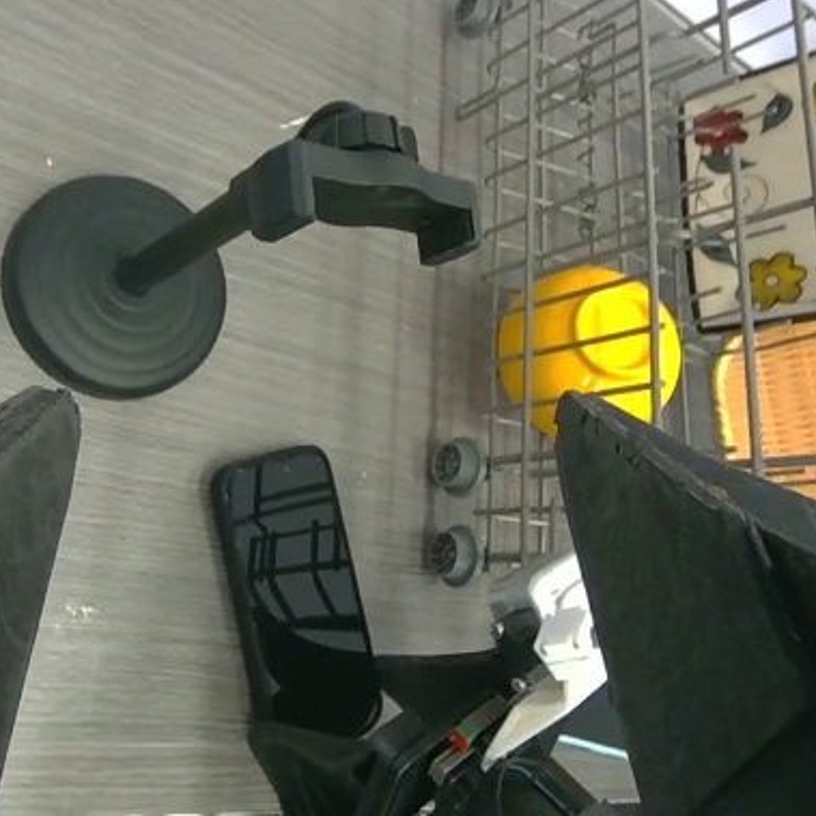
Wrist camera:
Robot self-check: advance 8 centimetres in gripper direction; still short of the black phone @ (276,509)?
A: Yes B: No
A
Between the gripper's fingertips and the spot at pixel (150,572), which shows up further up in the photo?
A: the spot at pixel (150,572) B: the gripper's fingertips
B
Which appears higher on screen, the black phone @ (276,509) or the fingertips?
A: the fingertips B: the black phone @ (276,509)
A
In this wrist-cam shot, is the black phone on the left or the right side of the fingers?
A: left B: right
A
